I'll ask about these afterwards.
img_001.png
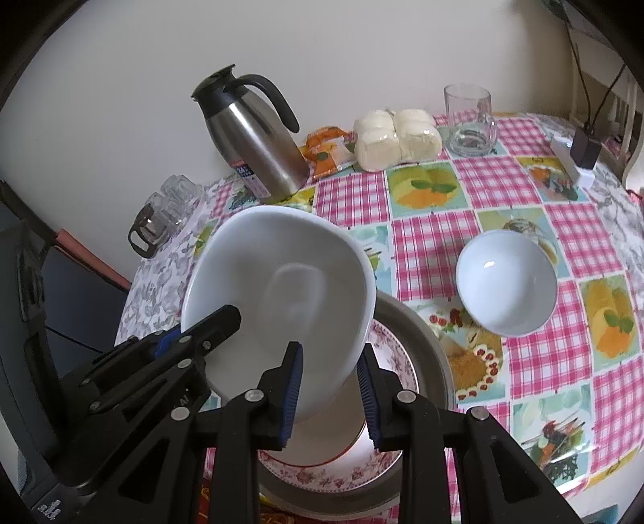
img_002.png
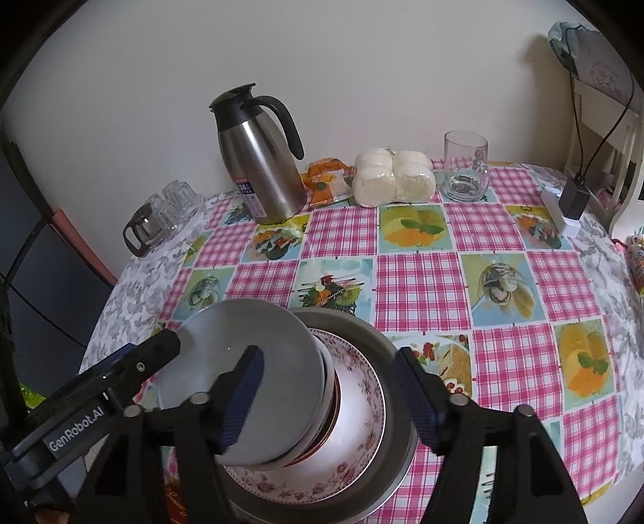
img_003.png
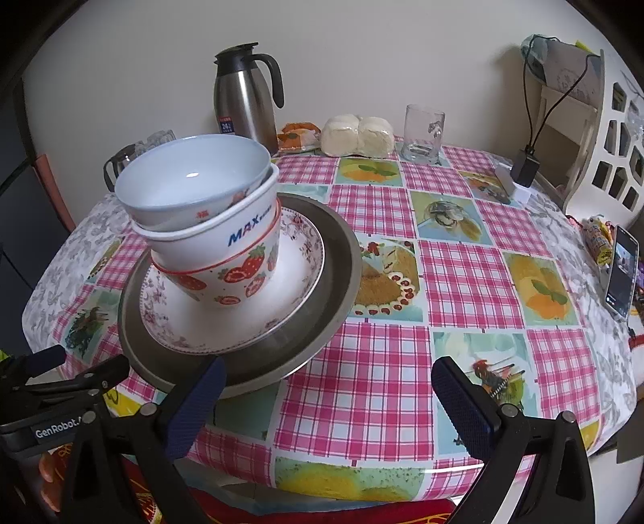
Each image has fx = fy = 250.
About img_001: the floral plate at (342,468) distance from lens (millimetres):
180
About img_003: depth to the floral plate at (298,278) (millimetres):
213
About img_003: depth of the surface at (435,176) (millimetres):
397
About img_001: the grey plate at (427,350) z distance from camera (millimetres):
190
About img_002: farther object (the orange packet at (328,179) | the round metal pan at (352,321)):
orange packet
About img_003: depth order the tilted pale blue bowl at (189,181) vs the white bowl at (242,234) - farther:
tilted pale blue bowl
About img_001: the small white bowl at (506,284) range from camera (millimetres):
221
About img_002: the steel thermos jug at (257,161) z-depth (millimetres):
381
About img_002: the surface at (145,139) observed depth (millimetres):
513
